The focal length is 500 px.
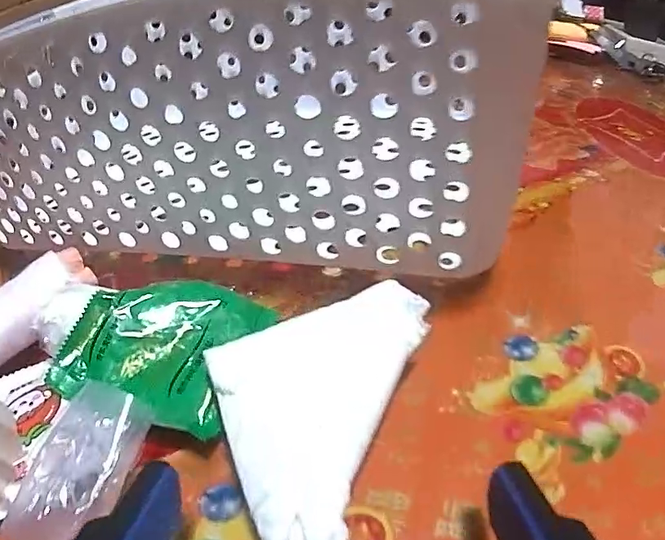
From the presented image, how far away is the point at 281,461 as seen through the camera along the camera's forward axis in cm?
12.8

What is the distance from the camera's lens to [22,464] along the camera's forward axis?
0.132 metres

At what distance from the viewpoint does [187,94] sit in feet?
0.519

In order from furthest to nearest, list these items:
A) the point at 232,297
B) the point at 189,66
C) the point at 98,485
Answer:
the point at 232,297, the point at 189,66, the point at 98,485

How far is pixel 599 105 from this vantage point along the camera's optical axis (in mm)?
404

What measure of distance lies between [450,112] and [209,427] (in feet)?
0.410

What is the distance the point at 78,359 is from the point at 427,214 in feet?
0.450

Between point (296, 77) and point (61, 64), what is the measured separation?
0.090m

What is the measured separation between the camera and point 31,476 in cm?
12.0

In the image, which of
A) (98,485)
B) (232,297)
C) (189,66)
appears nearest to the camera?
(98,485)

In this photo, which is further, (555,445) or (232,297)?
(232,297)

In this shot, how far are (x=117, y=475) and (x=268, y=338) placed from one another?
64mm

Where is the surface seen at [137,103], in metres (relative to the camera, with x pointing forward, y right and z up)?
(0.163, -0.069, 0.061)

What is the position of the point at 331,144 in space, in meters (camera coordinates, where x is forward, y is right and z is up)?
(0.163, 0.000, 0.042)

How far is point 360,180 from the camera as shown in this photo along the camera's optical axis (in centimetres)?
17.2

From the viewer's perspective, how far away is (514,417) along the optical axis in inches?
6.18

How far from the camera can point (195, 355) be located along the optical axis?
6.68 inches

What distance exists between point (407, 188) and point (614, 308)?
109 millimetres

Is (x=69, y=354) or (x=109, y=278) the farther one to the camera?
(x=109, y=278)

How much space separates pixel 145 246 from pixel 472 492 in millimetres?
172

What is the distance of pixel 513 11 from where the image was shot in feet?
0.398

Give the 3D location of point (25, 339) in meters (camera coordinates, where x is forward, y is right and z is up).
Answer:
(0.179, -0.127, -0.025)
